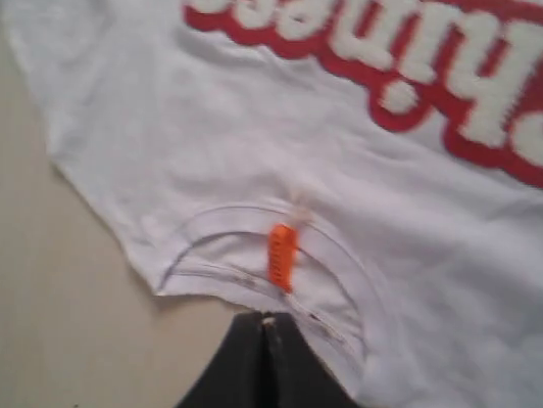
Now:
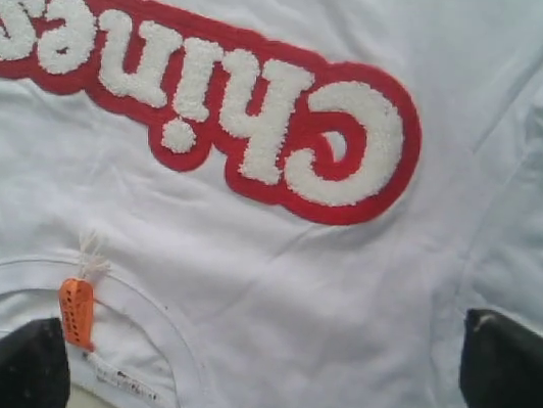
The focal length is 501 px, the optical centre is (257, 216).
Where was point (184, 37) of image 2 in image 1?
[422, 2]
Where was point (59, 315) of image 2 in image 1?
[266, 256]
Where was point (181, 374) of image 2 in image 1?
[371, 325]
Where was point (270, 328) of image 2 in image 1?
[472, 293]
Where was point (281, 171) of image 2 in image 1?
[507, 134]
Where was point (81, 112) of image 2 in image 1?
[307, 75]
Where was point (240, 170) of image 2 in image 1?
[460, 132]
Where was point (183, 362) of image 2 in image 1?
[376, 314]
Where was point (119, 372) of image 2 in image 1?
[311, 315]
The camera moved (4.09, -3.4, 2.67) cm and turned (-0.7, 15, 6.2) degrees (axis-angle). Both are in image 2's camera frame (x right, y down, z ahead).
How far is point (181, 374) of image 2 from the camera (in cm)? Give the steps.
Match in image 1: (371, 325)
Lens distortion: small
With the camera's turn undone = (371, 325) rotated by (0.7, -15, -6.2) degrees = (248, 310)
Disparity in x = 248 − 181 = 67 px
Pixels from centre = 248 − 257 = -9 px
Depth = (focal length × move right − pixels from centre × move ahead) ÷ disparity = (501 × 4.09 − (-9) × 2.67) ÷ 67 = (2049.09 − (-24.03)) ÷ 67 = 2073.12 ÷ 67 = 30.9 cm
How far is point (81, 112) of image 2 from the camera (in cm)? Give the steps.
Match in image 1: (307, 75)
Lens distortion: small
With the camera's turn undone = (307, 75) rotated by (0.7, -15, -6.2) degrees = (159, 69)
Disparity in x = 159 − 81 = 78 px
Pixels from centre = 159 − 257 = -98 px
Depth = (focal length × move right − pixels from centre × move ahead) ÷ disparity = (501 × 4.09 − (-98) × 2.67) ÷ 78 = (2049.09 − (-261.66)) ÷ 78 = 2310.75 ÷ 78 = 29.6 cm
